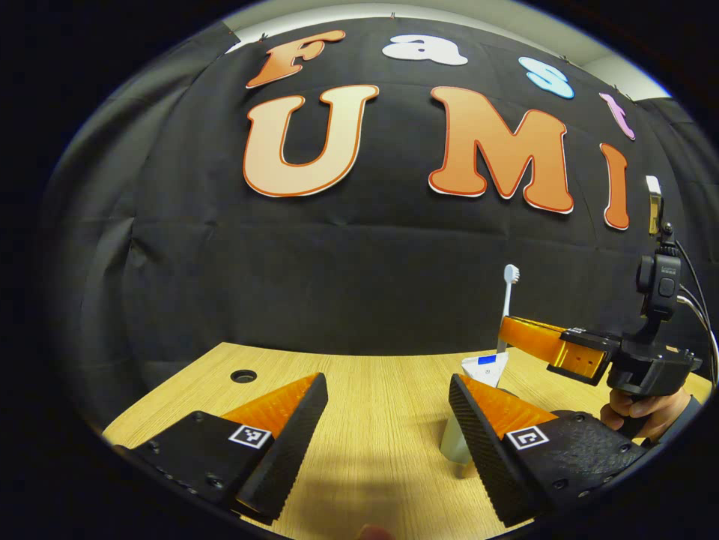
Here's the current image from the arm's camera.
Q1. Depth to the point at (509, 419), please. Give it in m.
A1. 0.072 meters

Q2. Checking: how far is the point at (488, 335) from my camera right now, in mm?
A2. 511 millimeters

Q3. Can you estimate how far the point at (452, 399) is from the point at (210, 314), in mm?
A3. 657 millimeters

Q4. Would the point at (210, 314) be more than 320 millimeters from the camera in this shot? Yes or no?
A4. Yes

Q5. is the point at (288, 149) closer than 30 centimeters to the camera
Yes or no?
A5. No

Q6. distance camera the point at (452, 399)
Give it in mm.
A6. 123 millimeters

